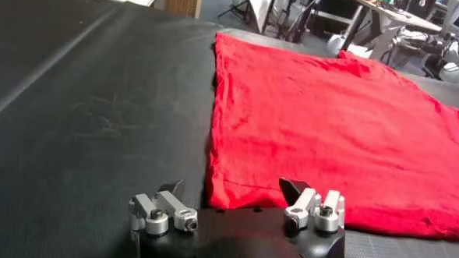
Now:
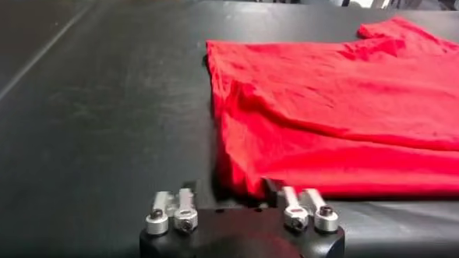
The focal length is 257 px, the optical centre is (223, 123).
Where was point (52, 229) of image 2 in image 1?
out of view
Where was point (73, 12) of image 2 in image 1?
[98, 14]
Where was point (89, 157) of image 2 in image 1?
[114, 187]
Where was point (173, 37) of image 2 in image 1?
[201, 61]
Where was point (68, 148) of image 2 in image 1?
[90, 171]
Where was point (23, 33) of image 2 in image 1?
[44, 26]
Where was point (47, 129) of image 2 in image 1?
[66, 143]
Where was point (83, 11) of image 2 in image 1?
[108, 14]
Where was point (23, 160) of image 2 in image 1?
[37, 178]
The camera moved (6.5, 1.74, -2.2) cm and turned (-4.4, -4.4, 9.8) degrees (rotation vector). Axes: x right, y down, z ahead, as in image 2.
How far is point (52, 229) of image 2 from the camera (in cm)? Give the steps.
Match in image 1: out of view, so can't triangulate
Estimated depth ~ 19.8 cm
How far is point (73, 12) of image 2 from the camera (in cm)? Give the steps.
Match in image 1: (98, 14)
Lens distortion: small
With the camera's turn undone = (98, 14) rotated by (4.4, 4.4, -9.8) degrees = (100, 16)
Parallax in x = 100 - 73 = 27 px
Pixels from centre = 100 - 223 = -123 px
Depth = (focal length * move right - pixels from centre * move ahead) / parallax = (257 * 6.5 - (-123) * (-2.2)) / 27 = (1670.5 - 270.6) / 27 = 1399.9 / 27 = 51.8 cm
